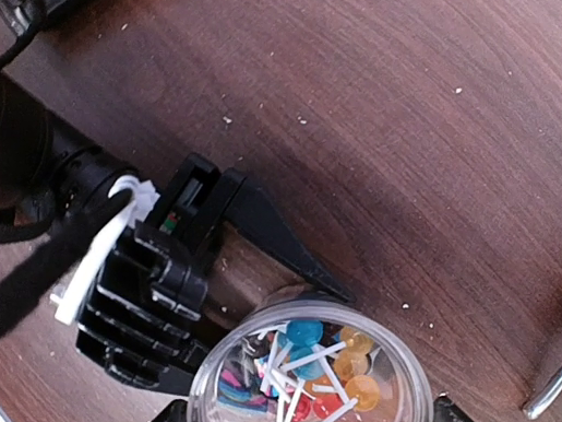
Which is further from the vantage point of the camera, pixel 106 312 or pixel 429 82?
pixel 429 82

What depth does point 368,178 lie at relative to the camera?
0.729ft

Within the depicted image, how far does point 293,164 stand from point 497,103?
0.509ft

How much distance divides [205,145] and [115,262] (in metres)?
0.157

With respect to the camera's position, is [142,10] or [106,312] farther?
[142,10]

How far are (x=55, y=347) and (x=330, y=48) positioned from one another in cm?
28.1

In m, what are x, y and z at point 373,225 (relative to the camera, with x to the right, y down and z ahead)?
(0.056, 0.009, 0.218)

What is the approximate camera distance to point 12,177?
12.5 cm

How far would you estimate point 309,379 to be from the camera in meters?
0.136

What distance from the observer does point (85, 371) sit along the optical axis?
211 millimetres

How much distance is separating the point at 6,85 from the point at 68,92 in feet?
0.479

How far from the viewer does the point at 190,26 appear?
0.243 metres

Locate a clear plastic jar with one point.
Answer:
(414, 393)

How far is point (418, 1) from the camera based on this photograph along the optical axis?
0.791 ft

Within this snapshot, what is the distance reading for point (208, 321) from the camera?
0.209 meters

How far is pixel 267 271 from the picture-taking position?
0.708 ft

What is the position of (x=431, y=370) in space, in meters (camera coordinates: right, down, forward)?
(0.093, 0.099, 0.204)

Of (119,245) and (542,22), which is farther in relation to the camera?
(542,22)
